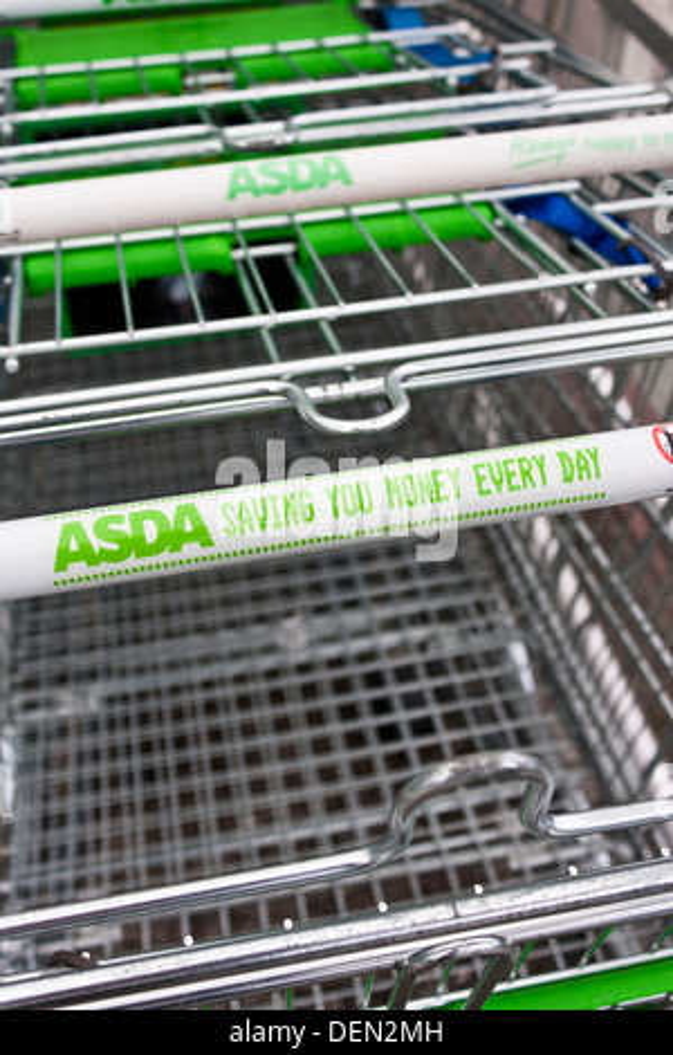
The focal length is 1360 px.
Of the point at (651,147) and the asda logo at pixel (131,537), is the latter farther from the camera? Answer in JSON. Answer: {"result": false}
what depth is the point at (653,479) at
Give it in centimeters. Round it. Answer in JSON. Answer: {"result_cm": 83}
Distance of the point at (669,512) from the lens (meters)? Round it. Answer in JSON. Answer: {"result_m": 1.09}
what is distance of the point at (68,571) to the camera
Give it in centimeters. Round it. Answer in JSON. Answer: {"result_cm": 78}
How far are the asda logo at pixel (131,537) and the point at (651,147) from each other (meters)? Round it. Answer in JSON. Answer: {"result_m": 0.50}
